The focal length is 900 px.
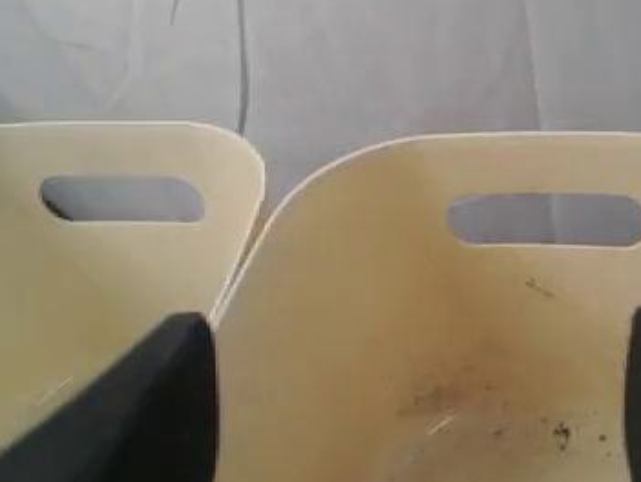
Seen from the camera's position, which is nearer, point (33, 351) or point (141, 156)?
point (141, 156)

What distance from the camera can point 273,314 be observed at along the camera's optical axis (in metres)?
0.295

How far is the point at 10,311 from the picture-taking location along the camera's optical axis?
0.435 meters

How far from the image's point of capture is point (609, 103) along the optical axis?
18.48 inches

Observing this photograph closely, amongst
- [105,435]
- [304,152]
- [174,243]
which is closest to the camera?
[105,435]

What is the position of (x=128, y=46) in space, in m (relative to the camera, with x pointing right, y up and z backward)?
(-0.116, 0.118, -0.553)

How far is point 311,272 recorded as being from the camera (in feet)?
1.026

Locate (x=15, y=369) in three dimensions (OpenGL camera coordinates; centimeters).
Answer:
(-13.9, -5.7, -44.7)

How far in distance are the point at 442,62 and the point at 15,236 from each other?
230mm

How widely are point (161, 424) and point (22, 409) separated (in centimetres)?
37.6

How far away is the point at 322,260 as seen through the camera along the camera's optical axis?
31.8 centimetres

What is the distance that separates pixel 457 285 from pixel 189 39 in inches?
10.01

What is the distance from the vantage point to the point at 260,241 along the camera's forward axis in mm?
296

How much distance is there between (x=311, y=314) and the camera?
1.031ft

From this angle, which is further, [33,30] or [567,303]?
[33,30]

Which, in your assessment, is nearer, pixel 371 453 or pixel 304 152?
pixel 371 453

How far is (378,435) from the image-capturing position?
391mm

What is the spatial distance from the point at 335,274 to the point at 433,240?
0.046 meters

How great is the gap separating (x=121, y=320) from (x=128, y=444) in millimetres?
361

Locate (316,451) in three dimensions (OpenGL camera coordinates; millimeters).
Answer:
(-1, -72, -325)

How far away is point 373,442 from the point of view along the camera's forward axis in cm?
38.7

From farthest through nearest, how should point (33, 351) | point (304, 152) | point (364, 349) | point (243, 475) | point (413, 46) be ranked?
point (304, 152)
point (413, 46)
point (33, 351)
point (364, 349)
point (243, 475)

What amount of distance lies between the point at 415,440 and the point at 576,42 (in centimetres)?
21.5
